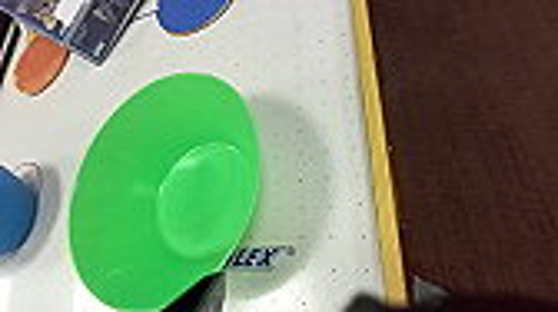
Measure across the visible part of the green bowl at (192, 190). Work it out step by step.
Physical span ≈ 17.6 cm
Edge pixels: (74, 190), (257, 190)
Span in pixels = 257 − 74 = 183 px
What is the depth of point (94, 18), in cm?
44.1
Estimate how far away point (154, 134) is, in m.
0.308
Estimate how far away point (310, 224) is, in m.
0.246
